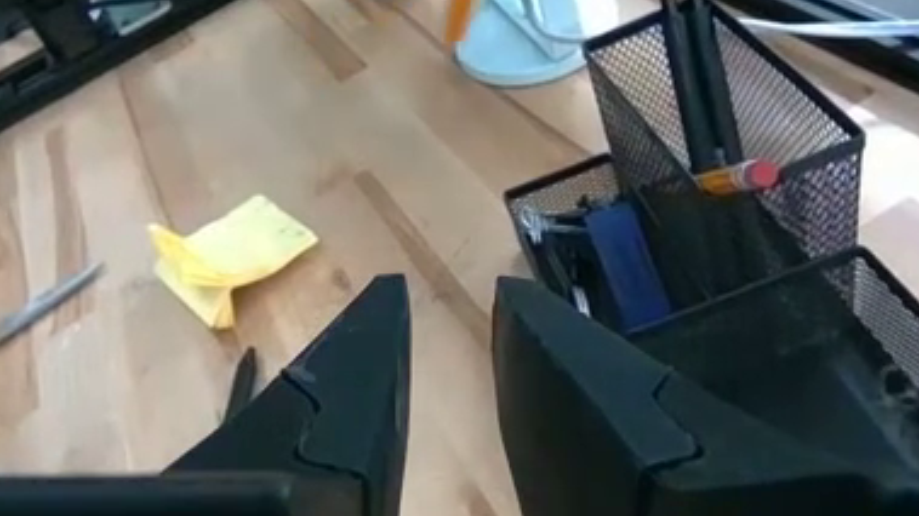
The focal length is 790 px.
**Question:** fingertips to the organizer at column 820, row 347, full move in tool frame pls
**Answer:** right 14.5 cm; down 10.1 cm; forward 14.8 cm

